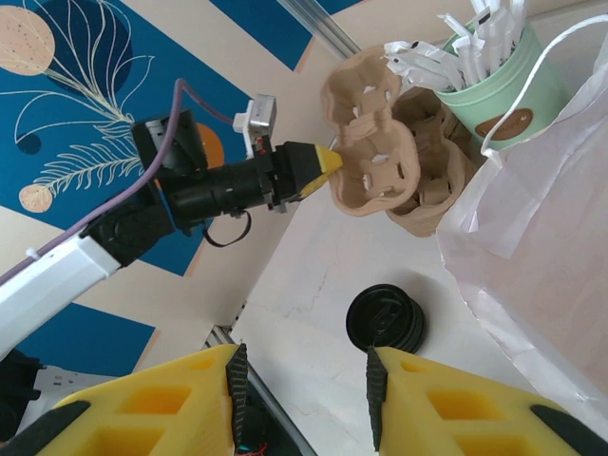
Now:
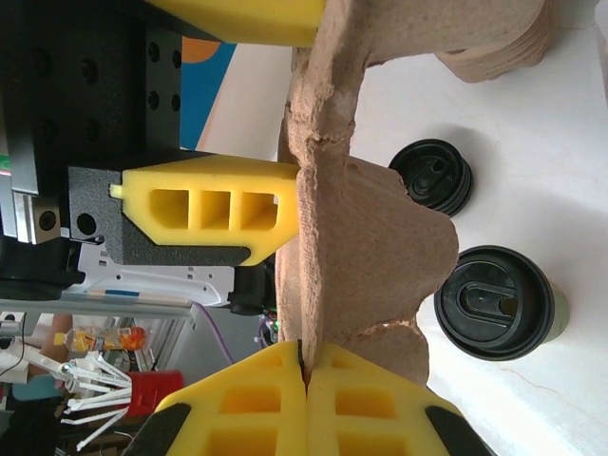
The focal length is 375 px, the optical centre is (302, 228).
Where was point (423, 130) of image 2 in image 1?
[383, 274]
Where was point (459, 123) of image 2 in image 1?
[414, 270]
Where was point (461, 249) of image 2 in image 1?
hidden
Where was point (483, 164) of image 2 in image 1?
[434, 309]
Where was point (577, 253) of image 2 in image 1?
hidden
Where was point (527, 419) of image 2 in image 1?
out of view
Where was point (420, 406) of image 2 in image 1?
on the gripper
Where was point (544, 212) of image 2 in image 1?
[488, 358]
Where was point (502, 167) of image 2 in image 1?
[450, 313]
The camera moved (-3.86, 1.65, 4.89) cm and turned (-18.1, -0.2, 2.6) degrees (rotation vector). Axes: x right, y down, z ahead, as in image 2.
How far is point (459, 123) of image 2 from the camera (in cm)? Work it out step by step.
Match in image 1: (414, 270)
Lens distortion: small
Corrected for the turn = (414, 270) rotated by (18.1, 0.2, -2.6) degrees = (416, 145)
Parallax in x = 416 - 459 = -43 px
Pixels from centre = 416 - 302 = 114 px
Depth = (focal length * move right - pixels from centre * move ahead) / parallax = (375 * (-3.86) - 114 * 4.89) / (-43) = (-1447.5 - 557.46) / (-43) = -2004.96 / (-43) = 46.6 cm
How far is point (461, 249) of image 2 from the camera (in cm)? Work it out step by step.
Match in image 1: hidden, so can't triangulate
Depth by eye: about 42.9 cm
